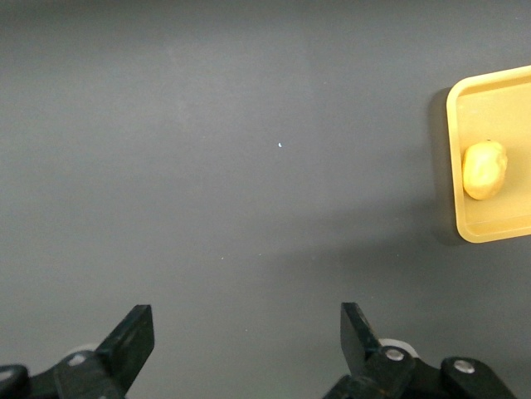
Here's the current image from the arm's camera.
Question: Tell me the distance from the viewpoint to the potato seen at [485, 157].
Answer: ~48.7 cm.

